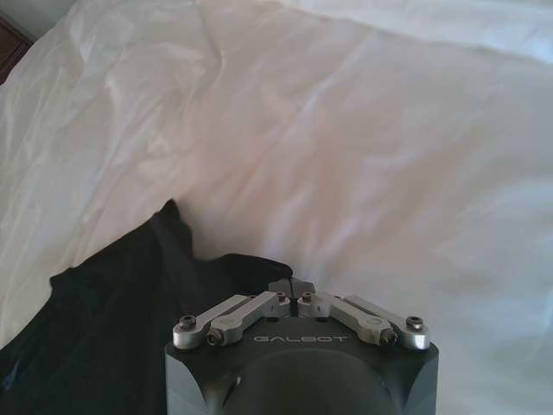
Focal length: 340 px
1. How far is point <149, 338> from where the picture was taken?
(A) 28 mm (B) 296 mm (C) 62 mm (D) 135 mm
(B)
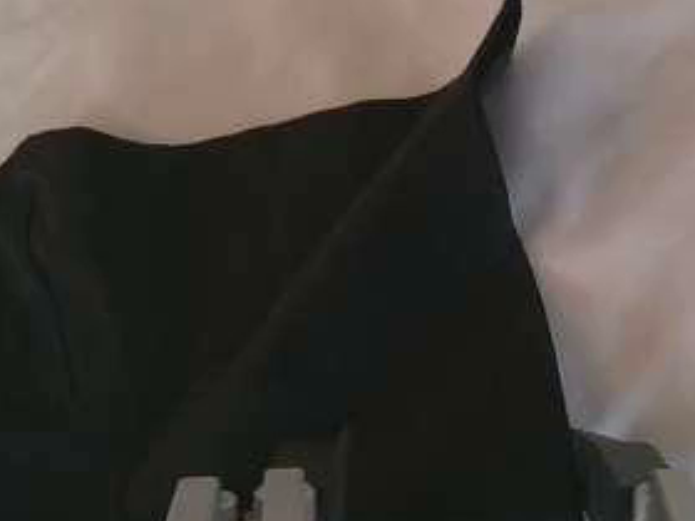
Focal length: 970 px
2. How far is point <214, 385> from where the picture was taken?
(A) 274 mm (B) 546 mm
(A)
